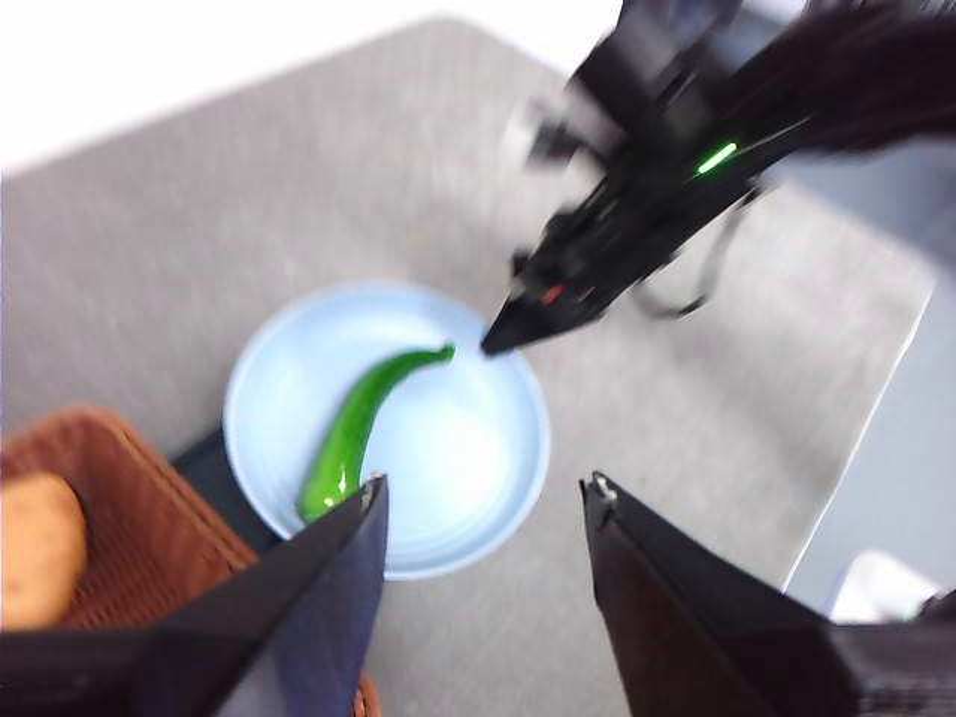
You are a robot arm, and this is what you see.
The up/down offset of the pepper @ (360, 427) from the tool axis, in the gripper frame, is 14 centimetres down.
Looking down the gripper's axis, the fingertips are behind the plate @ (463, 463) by 35 centimetres.
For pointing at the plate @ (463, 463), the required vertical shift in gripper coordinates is down.
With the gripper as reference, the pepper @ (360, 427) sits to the left.
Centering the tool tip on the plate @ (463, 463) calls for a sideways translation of 2 centimetres left.
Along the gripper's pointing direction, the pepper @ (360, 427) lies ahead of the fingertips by 32 centimetres.
